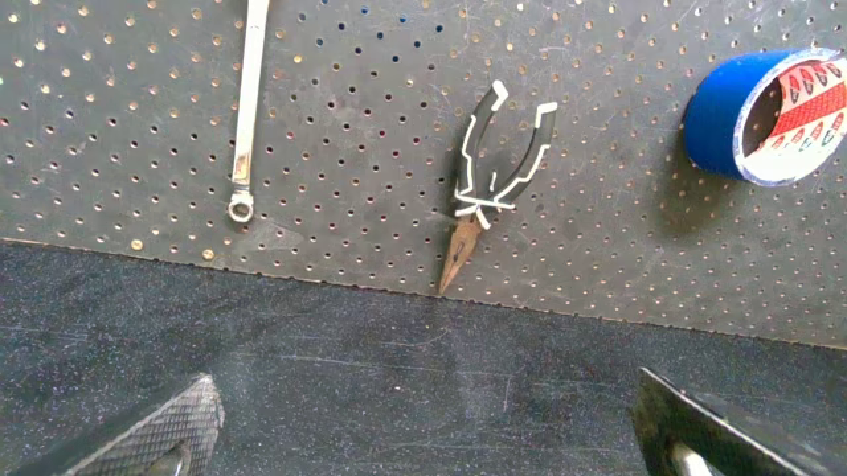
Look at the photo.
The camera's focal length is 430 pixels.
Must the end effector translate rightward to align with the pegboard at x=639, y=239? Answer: Yes
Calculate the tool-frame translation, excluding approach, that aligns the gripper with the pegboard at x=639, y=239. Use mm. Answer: Right 180mm; down 94mm
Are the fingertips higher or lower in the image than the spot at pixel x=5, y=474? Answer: Higher
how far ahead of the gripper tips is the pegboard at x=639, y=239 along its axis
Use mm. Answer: 276mm
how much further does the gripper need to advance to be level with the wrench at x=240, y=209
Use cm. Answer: 22.8cm
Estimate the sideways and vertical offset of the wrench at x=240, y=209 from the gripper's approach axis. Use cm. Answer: Left 15.0cm; down 5.4cm
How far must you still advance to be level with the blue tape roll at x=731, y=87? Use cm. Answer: 26.5cm
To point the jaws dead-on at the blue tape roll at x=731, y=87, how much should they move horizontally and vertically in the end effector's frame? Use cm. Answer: Right 21.1cm; up 3.5cm
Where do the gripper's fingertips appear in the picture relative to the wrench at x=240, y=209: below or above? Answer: Below
